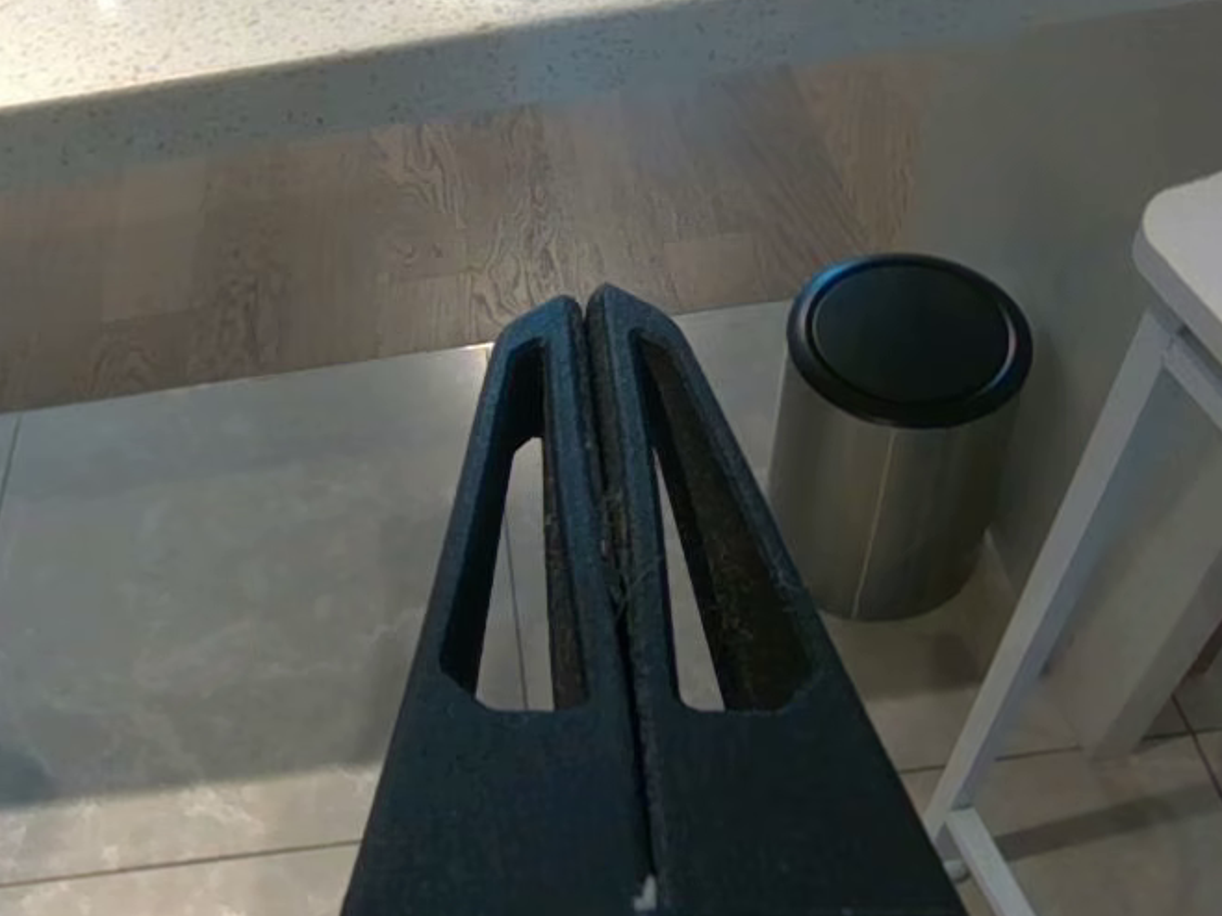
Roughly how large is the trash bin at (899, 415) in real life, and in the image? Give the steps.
Physical size: about 35.8 cm
Edge pixels: (873, 619), (920, 256)
Apparent size = sqrt((920 - 873)^2 + (619 - 256)^2) = 366 px
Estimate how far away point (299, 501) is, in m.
1.362
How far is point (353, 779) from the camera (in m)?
1.145
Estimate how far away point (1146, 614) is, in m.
0.958
